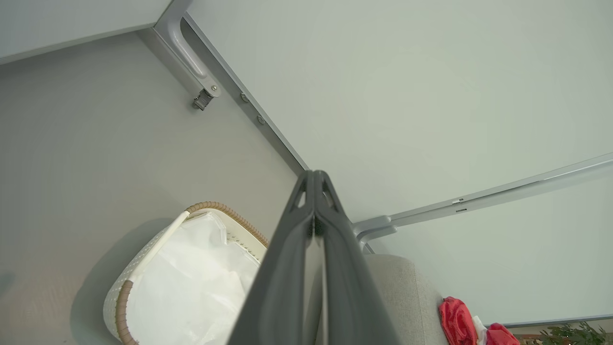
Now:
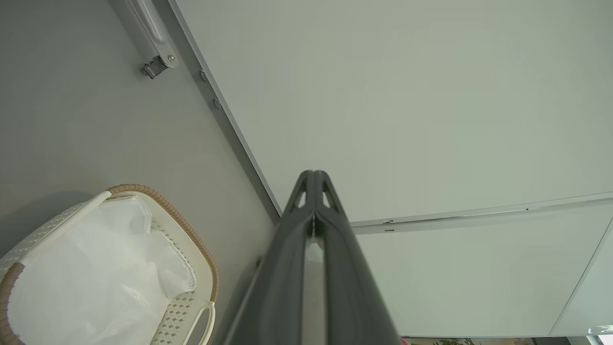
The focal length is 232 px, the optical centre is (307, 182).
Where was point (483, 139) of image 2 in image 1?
[554, 84]
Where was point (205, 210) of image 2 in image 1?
[269, 218]
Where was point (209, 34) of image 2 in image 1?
[241, 57]
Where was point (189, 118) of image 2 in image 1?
[239, 138]
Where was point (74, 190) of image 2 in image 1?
[160, 218]
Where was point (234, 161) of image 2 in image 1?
[286, 169]
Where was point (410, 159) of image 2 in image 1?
[469, 127]
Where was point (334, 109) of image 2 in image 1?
[374, 94]
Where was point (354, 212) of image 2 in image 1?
[417, 196]
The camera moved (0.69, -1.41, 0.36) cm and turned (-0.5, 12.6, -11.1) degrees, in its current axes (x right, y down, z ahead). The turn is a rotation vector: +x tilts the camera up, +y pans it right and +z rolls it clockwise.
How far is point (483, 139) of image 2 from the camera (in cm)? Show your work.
In image 1: (554, 84)
Lens distortion: too large to triangulate
Depth ≈ 65.7 cm
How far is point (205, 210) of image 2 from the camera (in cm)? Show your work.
In image 1: (269, 218)
Lens distortion: small
With the camera's turn undone = (269, 218) rotated by (0.5, -12.6, 11.1) degrees = (207, 205)
Disparity in y = 205 - 210 = -5 px, too small to triangulate
Depth ≈ 70.4 cm
